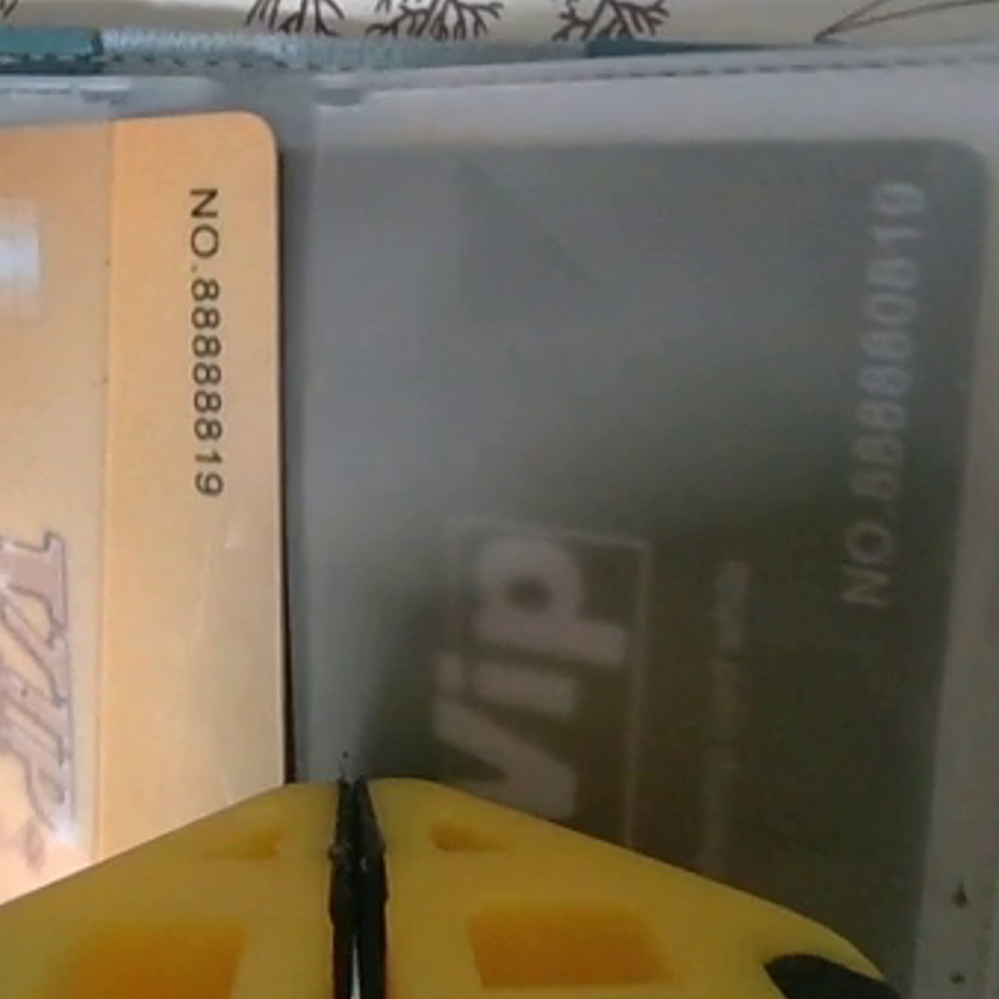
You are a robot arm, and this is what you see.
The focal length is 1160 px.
(1) If this photo were printed on thin paper and held up to a light, would the credit card located at (x=635, y=402) look to the left or right of the orange VIP card located at (x=36, y=305) when seen from the back?
Solution: left
(2) Which way would a fan aimed from the credit card located at (x=635, y=402) at the orange VIP card located at (x=36, y=305) push the air, left or right as seen by the camera?
Solution: left
